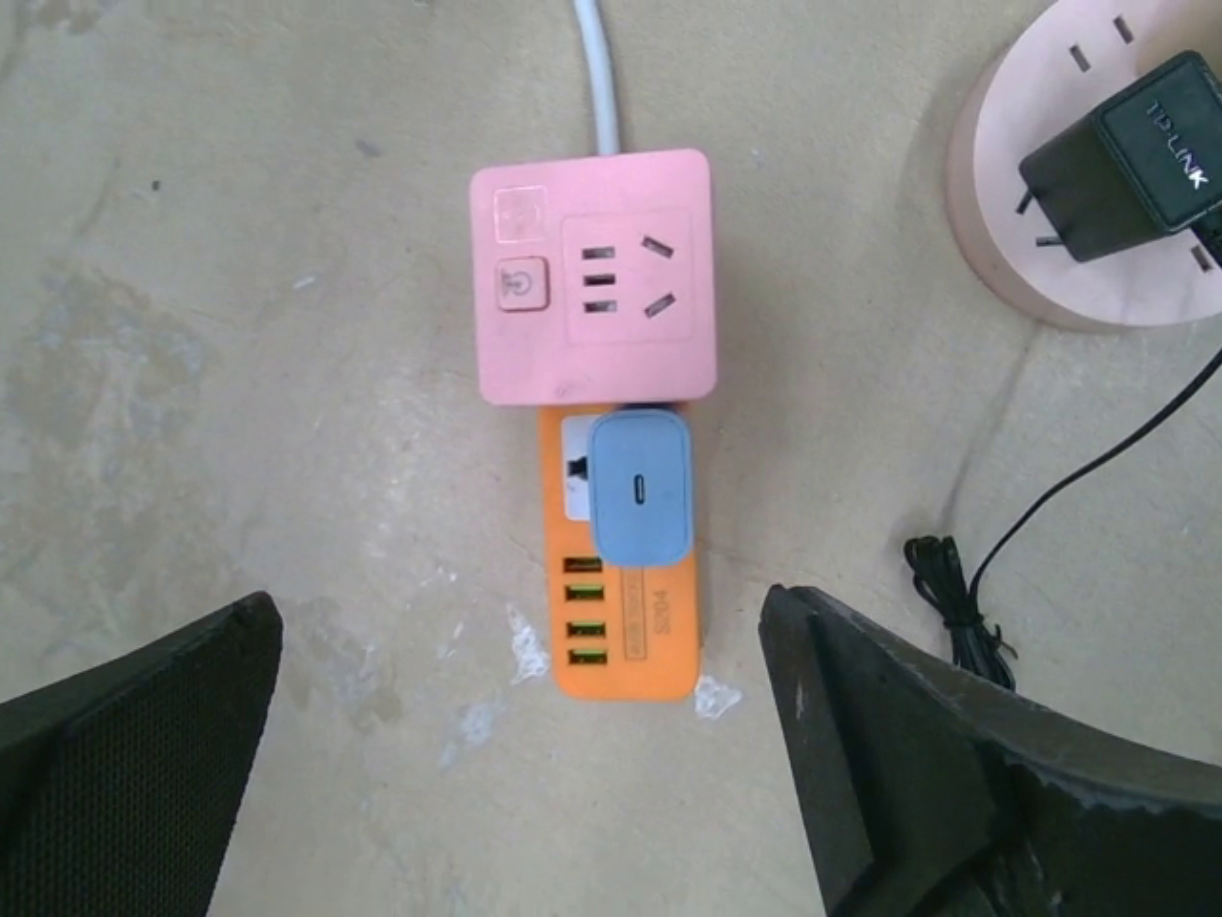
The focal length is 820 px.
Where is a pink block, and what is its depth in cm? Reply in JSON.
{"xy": [610, 342], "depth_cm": 19.8}
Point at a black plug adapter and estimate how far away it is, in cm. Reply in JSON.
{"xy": [1154, 161], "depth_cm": 18.6}
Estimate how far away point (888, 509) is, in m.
0.28
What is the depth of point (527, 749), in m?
0.31
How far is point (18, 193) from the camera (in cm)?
32.1
